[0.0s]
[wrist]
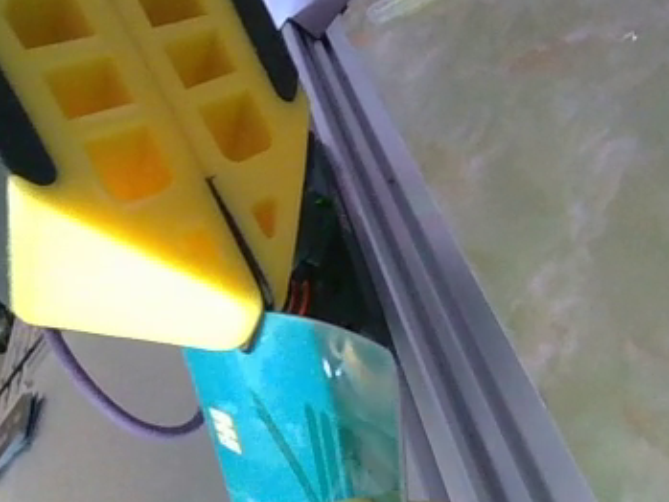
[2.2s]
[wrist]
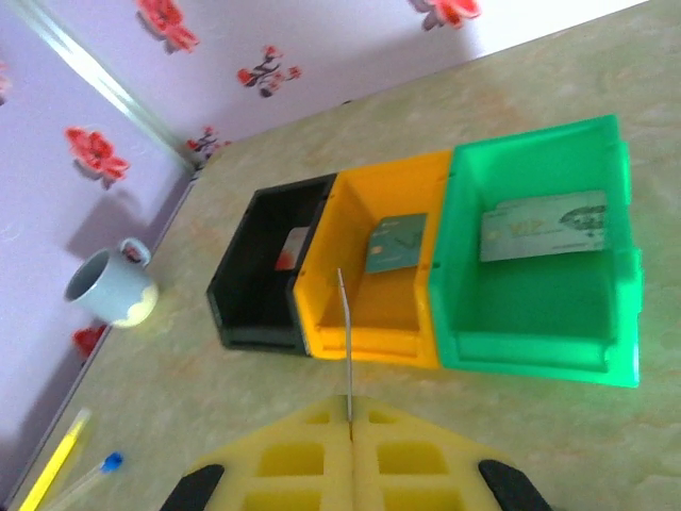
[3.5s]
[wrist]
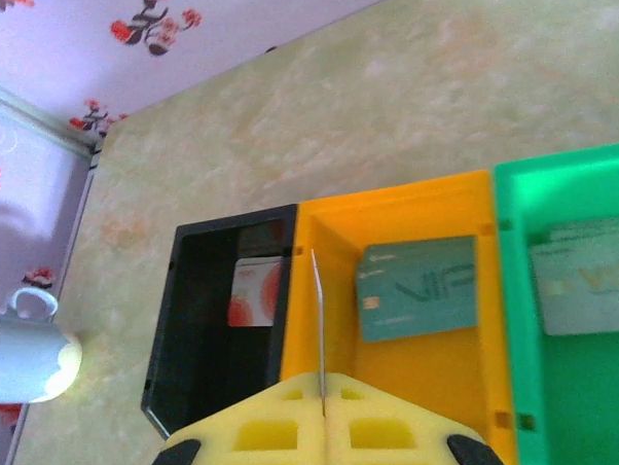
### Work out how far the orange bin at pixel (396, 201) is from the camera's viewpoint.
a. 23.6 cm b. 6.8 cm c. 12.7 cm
a.

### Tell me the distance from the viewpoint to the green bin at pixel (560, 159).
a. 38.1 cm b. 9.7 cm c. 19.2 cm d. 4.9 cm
c.

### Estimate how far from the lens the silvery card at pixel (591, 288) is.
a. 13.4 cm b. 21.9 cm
b.

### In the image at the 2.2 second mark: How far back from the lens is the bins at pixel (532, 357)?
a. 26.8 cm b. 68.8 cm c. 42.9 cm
a.

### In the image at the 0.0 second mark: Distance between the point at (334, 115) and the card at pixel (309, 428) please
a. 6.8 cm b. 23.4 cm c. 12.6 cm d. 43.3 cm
d.

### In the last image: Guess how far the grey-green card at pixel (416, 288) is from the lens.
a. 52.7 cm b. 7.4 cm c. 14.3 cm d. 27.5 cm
d.

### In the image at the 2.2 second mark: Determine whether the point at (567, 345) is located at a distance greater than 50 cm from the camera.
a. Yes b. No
b.

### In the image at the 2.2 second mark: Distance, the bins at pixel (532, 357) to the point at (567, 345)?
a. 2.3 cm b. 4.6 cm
a.

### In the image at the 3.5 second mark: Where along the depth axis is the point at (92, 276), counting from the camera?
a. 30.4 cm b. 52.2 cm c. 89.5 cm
b.

